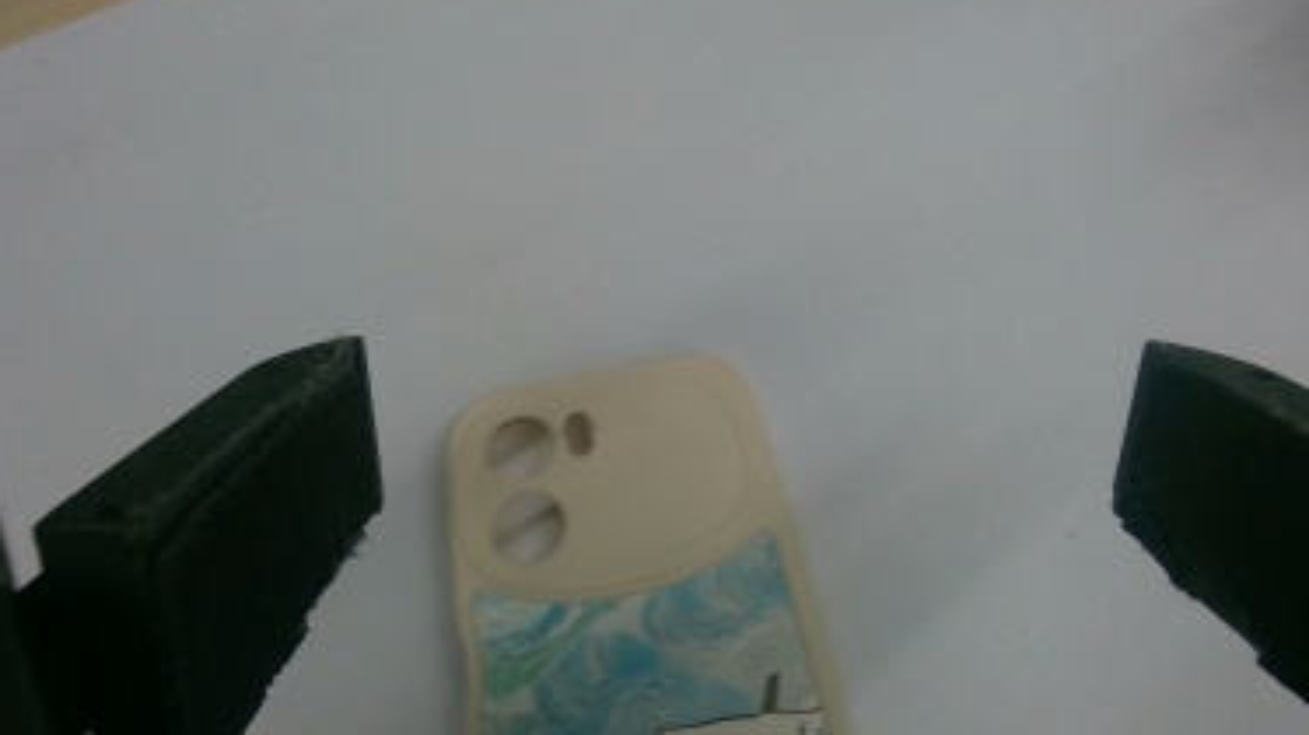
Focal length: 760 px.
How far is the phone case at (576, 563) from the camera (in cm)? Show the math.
Physical size ~ 8.5 cm
Edge pixels: (451, 576), (796, 541)
Size in pixels = sqrt((796 - 451)**2 + (576 - 541)**2) = 347 px
Depth = focal length * physical size / size in pixels = 760 * 8.5 / 347 = 18.6 cm
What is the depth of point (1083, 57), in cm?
29.4
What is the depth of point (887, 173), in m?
0.265
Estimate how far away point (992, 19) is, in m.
0.307
